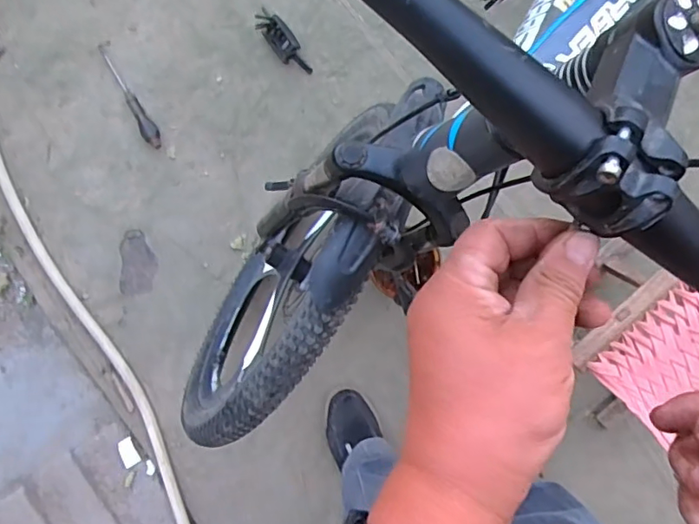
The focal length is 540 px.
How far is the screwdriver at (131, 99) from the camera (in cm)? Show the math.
Edge pixels: (103, 45), (155, 148)
Actual size across the view: about 22.4 cm
Size in pixels = sqrt((155 - 103)^2 + (148 - 45)^2) = 115 px
Distance from the camera = focal length * actual size / size in pixels = 540 * 22.4 / 115 = 105.2 cm
